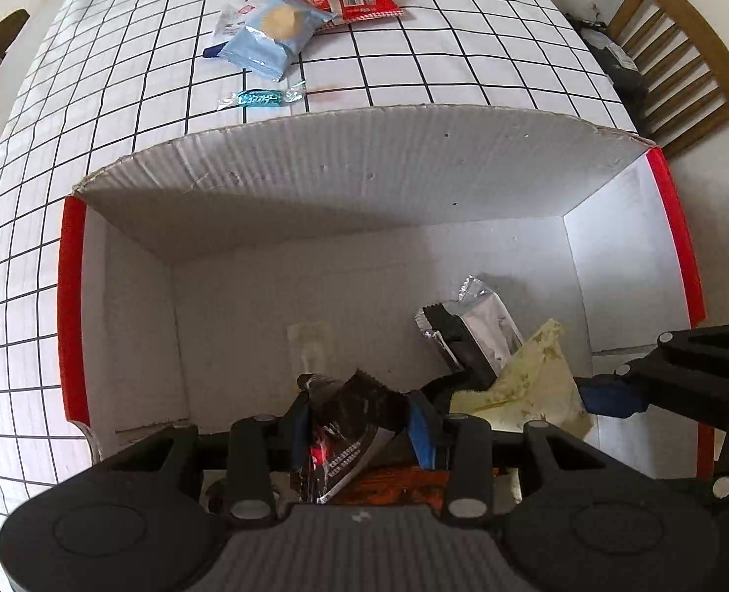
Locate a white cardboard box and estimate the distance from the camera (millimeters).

(364, 190), 179mm

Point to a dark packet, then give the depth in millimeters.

(349, 427), 130mm

